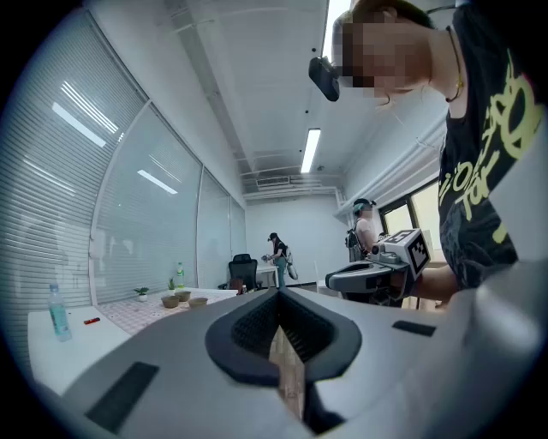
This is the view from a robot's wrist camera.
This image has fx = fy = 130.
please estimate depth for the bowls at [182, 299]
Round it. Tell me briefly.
That's 0.7 m.
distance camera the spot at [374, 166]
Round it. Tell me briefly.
It's about 2.3 m away.
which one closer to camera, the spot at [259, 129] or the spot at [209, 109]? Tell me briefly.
Should be the spot at [209, 109].
